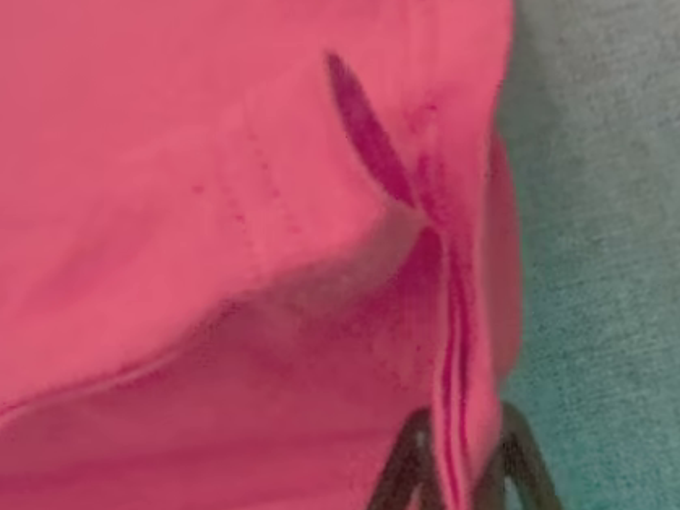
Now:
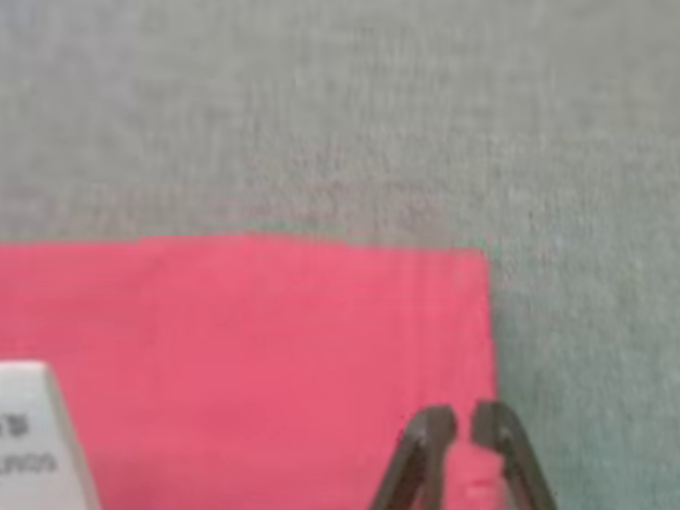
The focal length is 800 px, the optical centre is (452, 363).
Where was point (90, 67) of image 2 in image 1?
out of view
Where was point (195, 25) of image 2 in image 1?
out of view
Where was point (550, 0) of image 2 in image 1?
out of view
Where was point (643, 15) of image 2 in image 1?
out of view
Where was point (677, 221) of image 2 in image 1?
out of view
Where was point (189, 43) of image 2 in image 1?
out of view
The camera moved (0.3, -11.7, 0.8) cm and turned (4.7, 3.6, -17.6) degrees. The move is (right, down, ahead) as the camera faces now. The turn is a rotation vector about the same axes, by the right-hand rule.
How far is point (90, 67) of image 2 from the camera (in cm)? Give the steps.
In image 1: out of view, so can't triangulate
Estimated depth ≈ 20.0 cm
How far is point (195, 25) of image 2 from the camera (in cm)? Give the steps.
In image 1: out of view, so can't triangulate
Estimated depth ≈ 20.6 cm
